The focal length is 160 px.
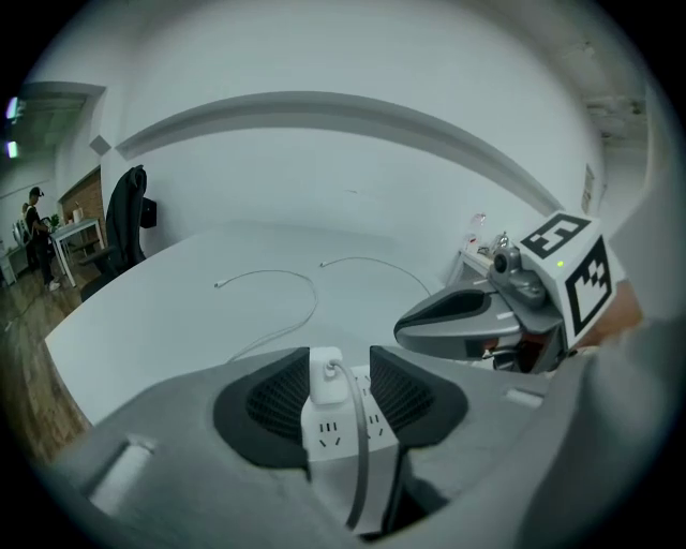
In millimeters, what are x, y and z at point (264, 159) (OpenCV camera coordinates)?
(-491, -705, 830)

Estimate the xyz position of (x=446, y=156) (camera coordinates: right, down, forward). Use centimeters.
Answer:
(64.8, -72.8, 78.2)

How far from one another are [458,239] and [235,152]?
1.645 m

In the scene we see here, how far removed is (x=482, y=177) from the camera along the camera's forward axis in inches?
31.83

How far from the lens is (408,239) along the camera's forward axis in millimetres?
1032

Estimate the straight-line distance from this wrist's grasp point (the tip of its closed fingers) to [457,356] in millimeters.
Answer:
86

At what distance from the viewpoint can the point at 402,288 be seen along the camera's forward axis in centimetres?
43.7

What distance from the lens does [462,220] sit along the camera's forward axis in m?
0.950

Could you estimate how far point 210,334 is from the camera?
0.214m

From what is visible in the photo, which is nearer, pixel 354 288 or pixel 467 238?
pixel 354 288

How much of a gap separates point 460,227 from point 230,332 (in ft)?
4.344

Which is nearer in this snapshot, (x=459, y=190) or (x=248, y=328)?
(x=248, y=328)

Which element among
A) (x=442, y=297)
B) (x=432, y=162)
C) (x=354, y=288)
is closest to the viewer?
(x=442, y=297)

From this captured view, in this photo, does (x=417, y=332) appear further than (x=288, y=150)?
No

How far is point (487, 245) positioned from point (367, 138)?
1.151m

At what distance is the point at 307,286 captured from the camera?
385 millimetres

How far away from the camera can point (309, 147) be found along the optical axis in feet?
2.643

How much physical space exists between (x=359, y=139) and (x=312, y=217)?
1.800 feet

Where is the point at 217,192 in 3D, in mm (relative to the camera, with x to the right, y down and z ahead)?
(-895, -566, 910)

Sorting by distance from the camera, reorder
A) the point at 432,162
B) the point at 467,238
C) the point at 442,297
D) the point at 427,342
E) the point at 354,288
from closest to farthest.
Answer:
1. the point at 427,342
2. the point at 442,297
3. the point at 354,288
4. the point at 432,162
5. the point at 467,238

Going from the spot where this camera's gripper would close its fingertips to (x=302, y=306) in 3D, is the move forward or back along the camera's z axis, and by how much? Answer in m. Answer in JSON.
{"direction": "forward", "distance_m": 0.211}

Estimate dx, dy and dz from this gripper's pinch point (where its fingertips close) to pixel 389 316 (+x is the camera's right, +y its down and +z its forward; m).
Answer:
(0.090, 0.042, 0.217)

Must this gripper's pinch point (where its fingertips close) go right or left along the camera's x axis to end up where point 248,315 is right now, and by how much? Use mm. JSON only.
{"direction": "left", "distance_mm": 184}

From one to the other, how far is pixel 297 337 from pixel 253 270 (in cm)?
26.0

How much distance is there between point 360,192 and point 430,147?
20.82 inches

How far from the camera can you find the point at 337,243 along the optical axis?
2.348 feet

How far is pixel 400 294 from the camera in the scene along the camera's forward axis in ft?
1.350
